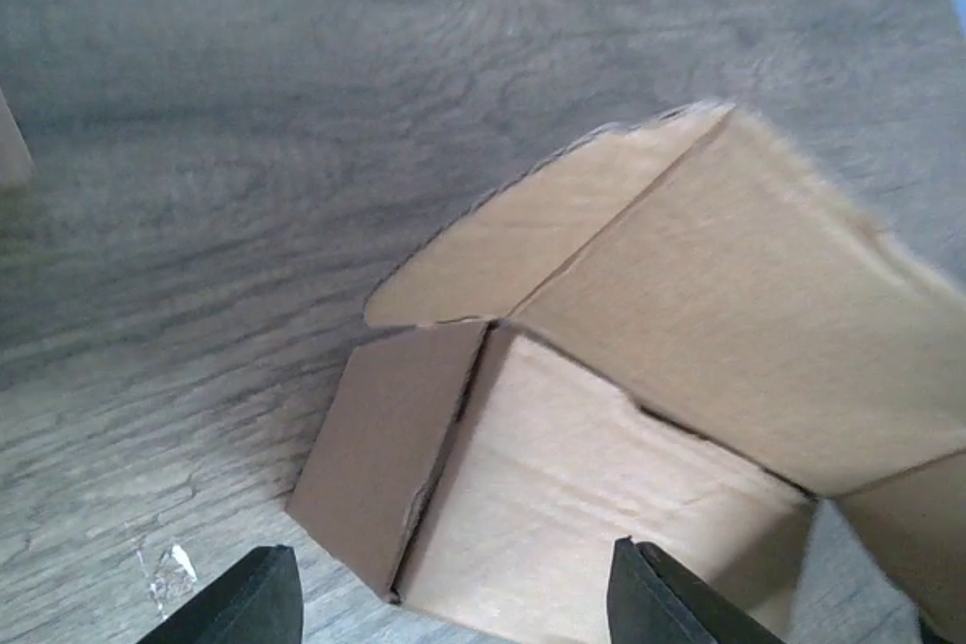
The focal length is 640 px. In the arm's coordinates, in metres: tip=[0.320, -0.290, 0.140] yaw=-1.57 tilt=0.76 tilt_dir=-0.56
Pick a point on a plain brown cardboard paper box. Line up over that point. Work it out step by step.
Plain brown cardboard paper box: at (678, 252)
Spot straight below the gripper: (374, 553)
Offset right in the image ≈ 0.037 m
Offset up in the image ≈ 0.052 m
Image right, in the arm's axes = (cos(yaw), sin(yaw)) = (cos(-1.57), sin(-1.57)) = (0.001, -1.000)
Image up, in the arm's axes = (-sin(yaw), cos(yaw)) = (1.000, 0.001)
Move = offset right × image right + offset up × image up = 0.037 × (0.001, -1.000) + 0.052 × (1.000, 0.001) = (0.052, -0.037) m
Target = tip + move = (0.320, -0.290) + (0.052, -0.037) = (0.372, -0.327) m
Length of the move = √(0.052² + (-0.037)²) = 0.064 m
Lined up already (within 0.02 m)? 0.064 ≥ 0.02, so no
